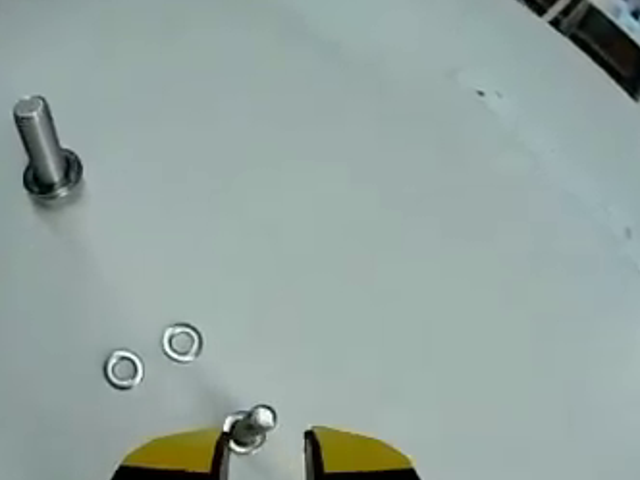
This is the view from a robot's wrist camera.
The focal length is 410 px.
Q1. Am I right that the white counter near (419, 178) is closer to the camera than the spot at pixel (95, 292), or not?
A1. No.

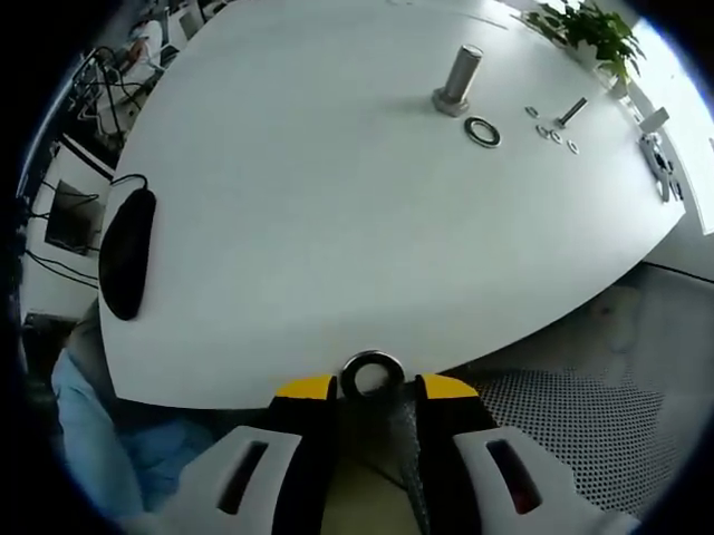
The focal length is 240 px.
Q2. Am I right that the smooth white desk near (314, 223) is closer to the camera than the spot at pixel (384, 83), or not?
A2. Yes.

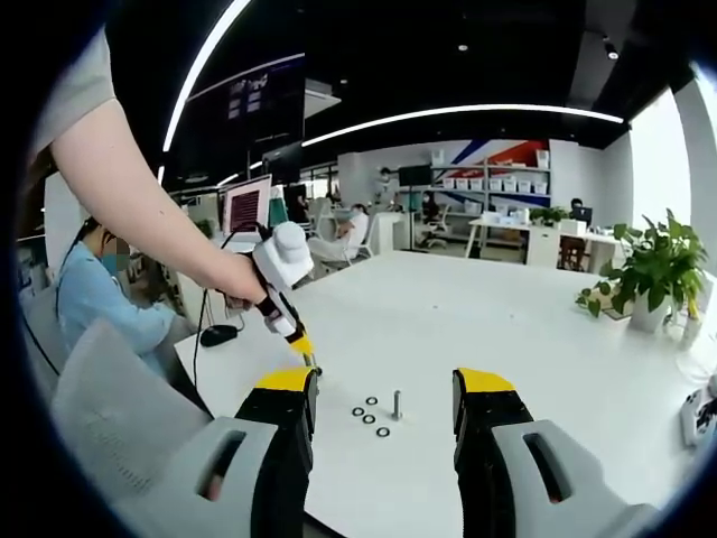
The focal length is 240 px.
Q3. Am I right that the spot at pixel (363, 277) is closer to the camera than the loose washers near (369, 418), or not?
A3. No.

